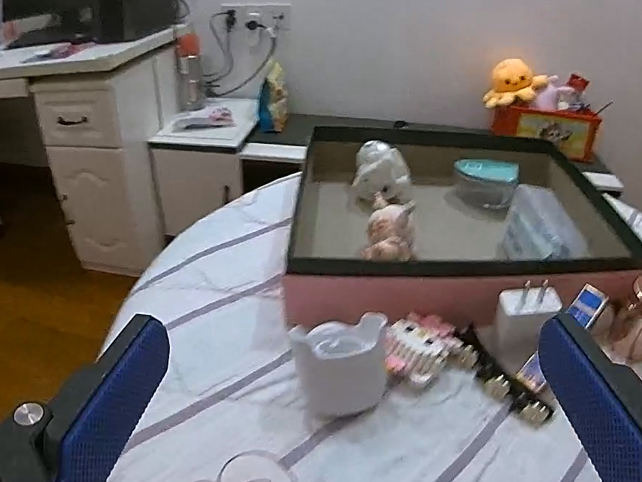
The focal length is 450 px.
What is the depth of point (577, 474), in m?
0.192
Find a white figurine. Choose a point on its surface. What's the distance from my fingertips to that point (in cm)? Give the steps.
Where the fingertips would meet: at (347, 304), depth ≈ 13.1 cm
White figurine: at (382, 171), depth ≈ 43.1 cm
Ahead = object depth - fingertip depth = 43.1 - 13.1 = 30.0 cm
Right of the fingertips ≈ 3.3 cm
Down from the fingertips ≈ -5.1 cm
Distance = √(ahead² + right² + down²) = √(30.0² + 3.3² + (-5.1)²) = 30.6 cm
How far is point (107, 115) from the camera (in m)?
1.069
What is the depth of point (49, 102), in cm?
105.0
